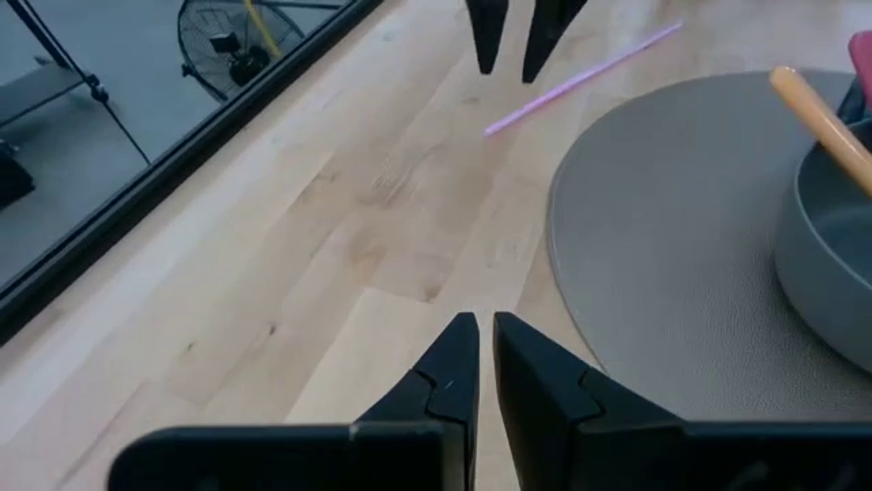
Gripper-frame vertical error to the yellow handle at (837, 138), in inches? Move the gripper 1.3 inches up.
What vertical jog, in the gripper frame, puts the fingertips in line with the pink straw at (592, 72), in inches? Move 2.8 inches up.
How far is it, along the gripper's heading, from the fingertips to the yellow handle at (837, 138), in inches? 5.3 inches forward.
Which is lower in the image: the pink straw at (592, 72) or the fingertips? The fingertips are lower in the image.
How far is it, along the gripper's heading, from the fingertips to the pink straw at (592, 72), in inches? 13.8 inches forward.
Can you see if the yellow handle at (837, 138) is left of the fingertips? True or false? False
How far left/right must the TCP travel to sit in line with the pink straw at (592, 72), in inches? Maybe 5.2 inches right.
